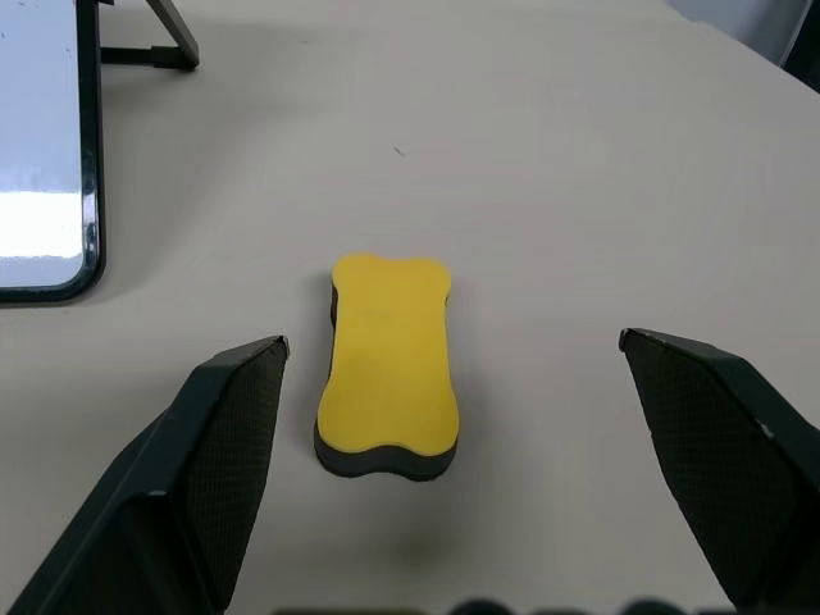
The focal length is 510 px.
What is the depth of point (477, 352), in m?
0.155
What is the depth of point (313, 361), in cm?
14.9
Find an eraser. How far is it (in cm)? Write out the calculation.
Location: (386, 365)
Opposite edges: (331, 363), (450, 373)
Apparent size = √((450 - 331)² + (373 - 363)²) = 119 px
Physical size ≈ 3.1 cm
Depth = focal length · physical size / apparent size = 510 · 3.1 / 119 = 13.3 cm
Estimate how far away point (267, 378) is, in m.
0.091
